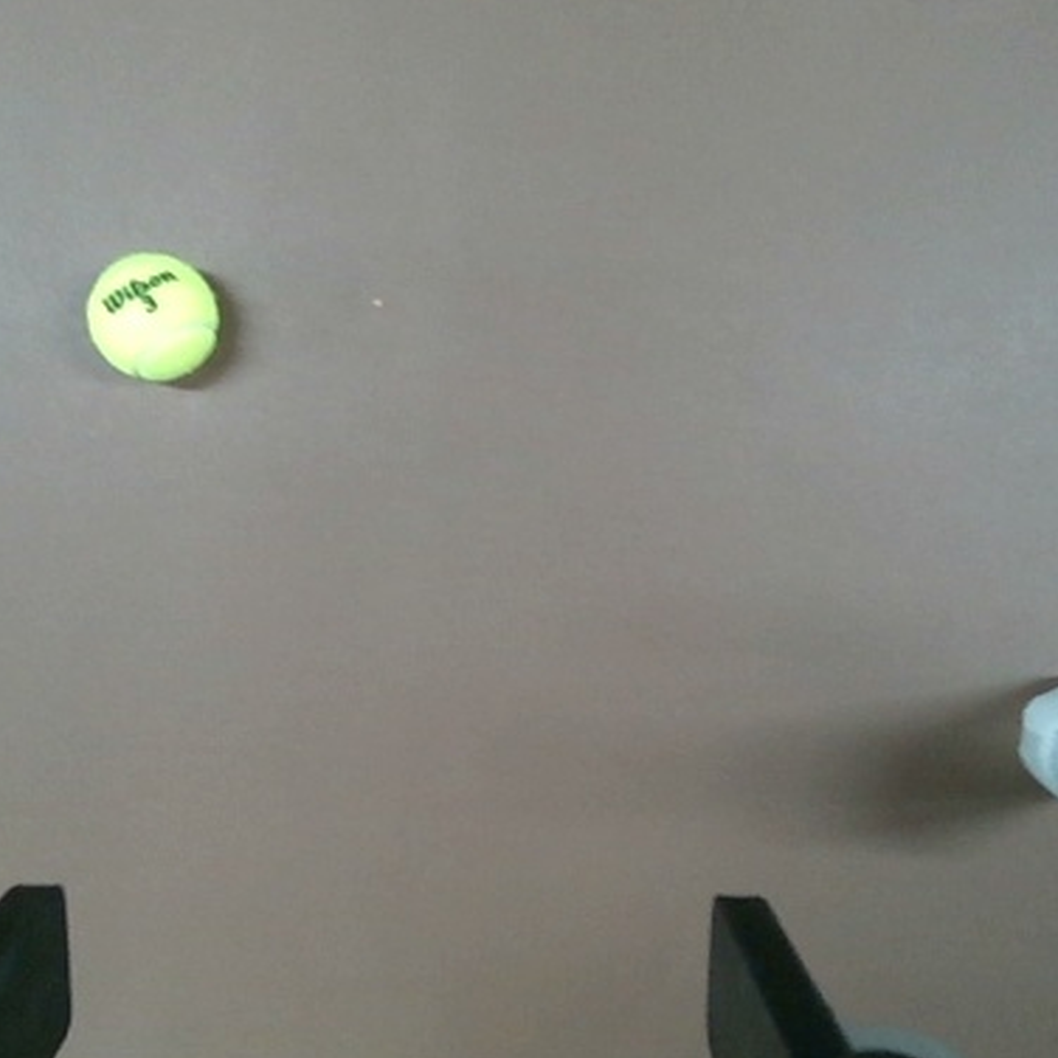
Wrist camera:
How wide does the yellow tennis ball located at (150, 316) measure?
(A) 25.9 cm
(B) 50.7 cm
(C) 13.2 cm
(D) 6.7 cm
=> (D)
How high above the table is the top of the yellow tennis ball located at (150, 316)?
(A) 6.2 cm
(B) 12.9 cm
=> (A)
